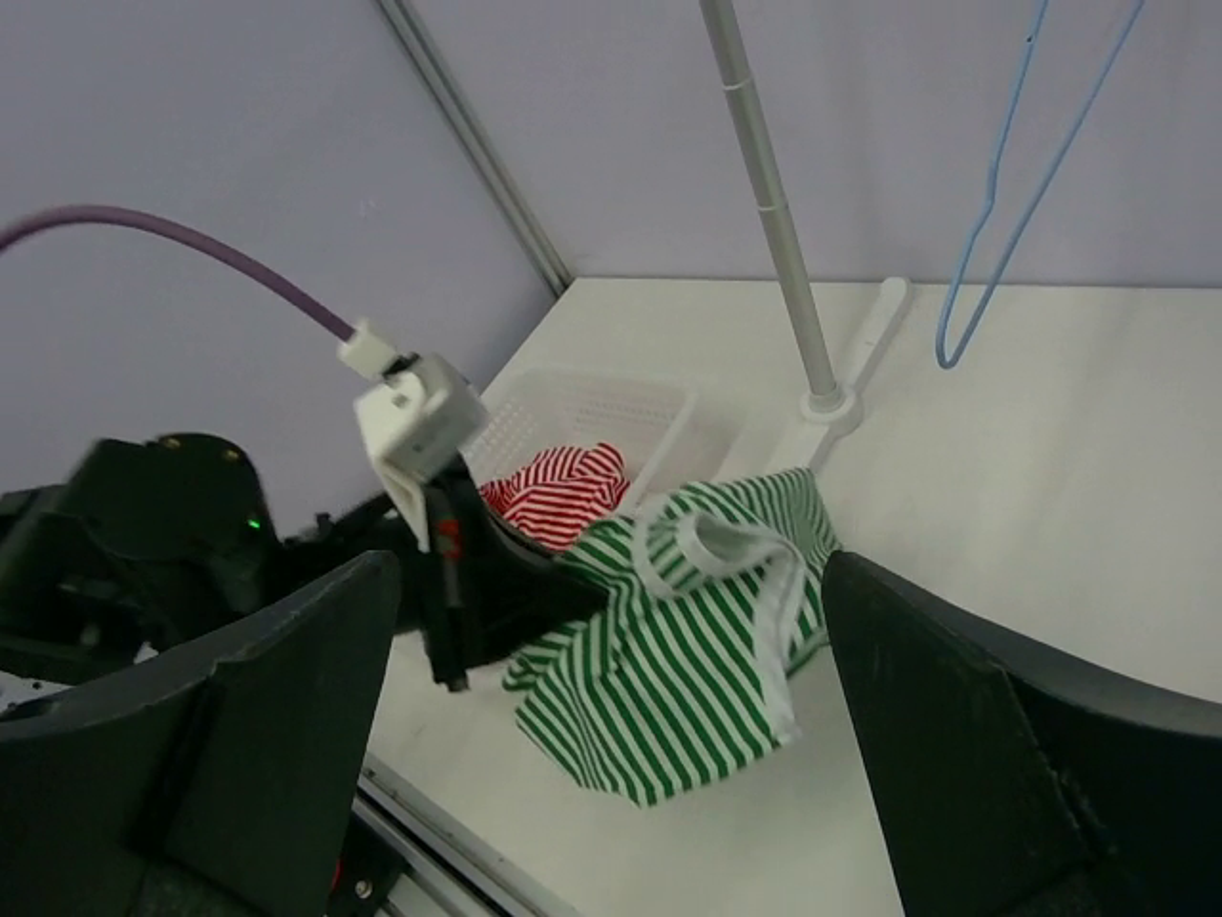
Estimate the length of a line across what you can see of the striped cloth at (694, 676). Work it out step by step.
Actual span: about 13.8 cm
Edge pixels: (633, 517), (732, 773)
Apparent span = sqrt((732 - 633)^2 + (773 - 517)^2) = 274 px
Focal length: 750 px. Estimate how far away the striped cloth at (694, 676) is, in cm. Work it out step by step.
Distance = focal length * actual span / apparent span = 750 * 13.8 / 274 = 37.8 cm
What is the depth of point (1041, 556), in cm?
57.0
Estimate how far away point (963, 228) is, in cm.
74.1
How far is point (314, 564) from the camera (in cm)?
33.0
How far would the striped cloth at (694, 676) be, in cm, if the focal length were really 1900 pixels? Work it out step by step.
Distance = focal length * actual span / apparent span = 1900 * 13.8 / 274 = 95.7 cm
